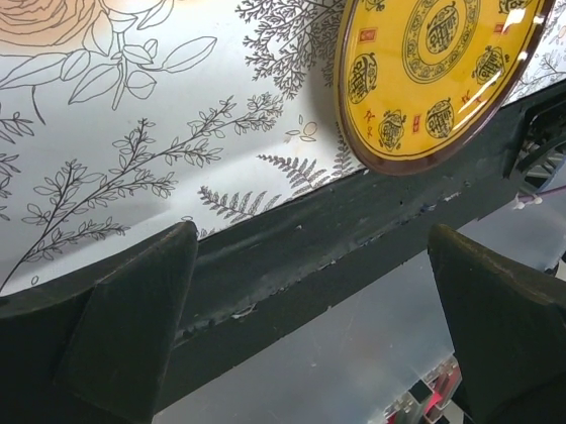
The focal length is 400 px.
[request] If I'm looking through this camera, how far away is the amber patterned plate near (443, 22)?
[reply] ~19.4 cm
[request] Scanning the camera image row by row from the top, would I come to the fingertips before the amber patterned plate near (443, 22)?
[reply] no
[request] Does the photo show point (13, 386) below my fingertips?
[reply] yes
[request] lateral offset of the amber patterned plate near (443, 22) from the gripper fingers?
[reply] right: 6.3 cm
